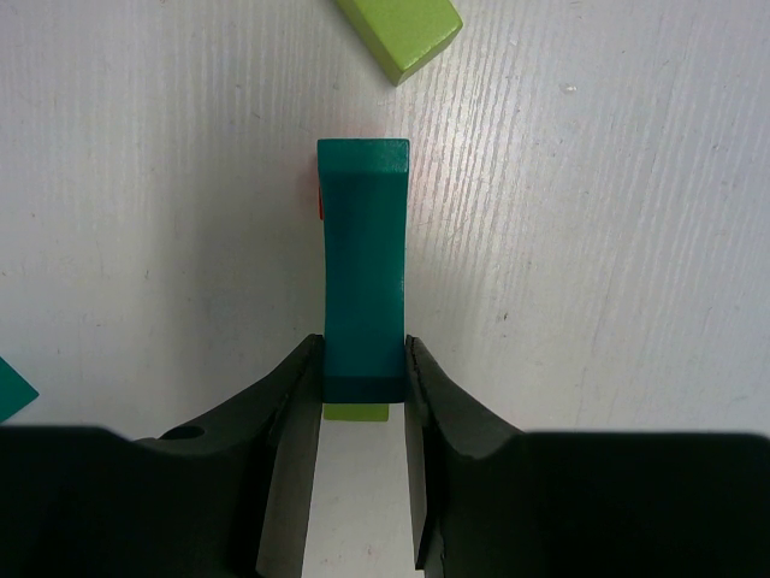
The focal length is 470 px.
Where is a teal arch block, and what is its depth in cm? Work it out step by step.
Position in the image: (362, 171)
Edges: (363, 140), (363, 402)
Size in pixels = 402 - 140 = 262 px
Actual size ~ 7.5 cm
Depth = focal length * actual size / size in pixels = 470 * 7.5 / 262 = 13.5 cm
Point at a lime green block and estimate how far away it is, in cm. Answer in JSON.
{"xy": [404, 33], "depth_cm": 14.4}
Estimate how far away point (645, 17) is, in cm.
16.7
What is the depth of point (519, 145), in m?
0.18
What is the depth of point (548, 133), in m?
0.18
